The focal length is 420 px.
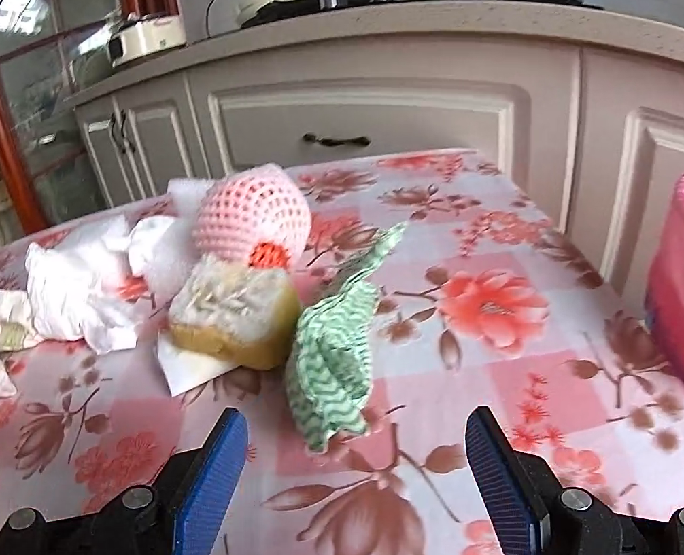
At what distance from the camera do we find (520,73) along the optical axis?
1.409 ft

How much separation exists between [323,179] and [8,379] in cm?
38.4

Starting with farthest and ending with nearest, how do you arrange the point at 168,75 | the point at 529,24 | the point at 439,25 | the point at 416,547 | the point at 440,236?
the point at 168,75 → the point at 439,25 → the point at 529,24 → the point at 440,236 → the point at 416,547

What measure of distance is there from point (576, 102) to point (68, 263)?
0.542 metres

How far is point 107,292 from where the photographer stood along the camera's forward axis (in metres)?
0.334

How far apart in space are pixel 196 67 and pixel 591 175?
0.730m

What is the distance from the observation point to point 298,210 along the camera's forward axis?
290mm

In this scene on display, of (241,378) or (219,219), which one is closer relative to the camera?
(241,378)

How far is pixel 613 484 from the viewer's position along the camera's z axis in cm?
14.4

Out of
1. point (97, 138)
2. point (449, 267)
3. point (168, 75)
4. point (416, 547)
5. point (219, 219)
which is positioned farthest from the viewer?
point (97, 138)

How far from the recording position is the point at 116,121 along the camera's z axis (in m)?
1.029

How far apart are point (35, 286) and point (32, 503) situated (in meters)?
0.168

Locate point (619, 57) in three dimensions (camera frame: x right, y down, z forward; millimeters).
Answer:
(302, -254, 343)

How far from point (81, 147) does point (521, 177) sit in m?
1.656

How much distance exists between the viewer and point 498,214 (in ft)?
1.185

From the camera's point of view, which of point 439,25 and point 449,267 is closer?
point 449,267

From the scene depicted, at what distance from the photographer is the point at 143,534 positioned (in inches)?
2.41

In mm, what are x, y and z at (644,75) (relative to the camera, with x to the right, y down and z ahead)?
(329, -234, 335)

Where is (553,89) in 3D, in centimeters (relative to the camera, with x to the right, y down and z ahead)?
(24.6, -22.9, 41.7)

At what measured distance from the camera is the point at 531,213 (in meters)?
0.357

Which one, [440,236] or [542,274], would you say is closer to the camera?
[542,274]

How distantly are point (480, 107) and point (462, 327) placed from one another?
0.366m

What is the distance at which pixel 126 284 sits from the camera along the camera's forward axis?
348mm
